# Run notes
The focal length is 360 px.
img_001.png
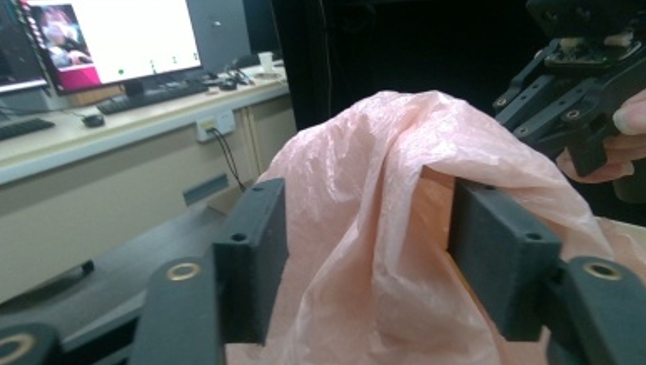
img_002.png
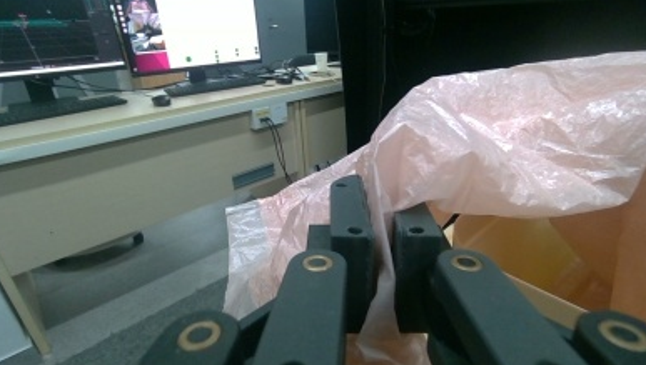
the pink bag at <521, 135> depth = 0.10 meters
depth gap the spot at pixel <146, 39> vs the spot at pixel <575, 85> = 1.41 meters
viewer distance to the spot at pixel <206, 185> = 1.49 meters
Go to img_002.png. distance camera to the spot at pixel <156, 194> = 1.37 meters
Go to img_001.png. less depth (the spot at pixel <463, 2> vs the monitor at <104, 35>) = the spot at pixel <463, 2>
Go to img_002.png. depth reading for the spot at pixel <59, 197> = 1.17 meters
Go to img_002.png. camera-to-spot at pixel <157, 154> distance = 1.32 meters
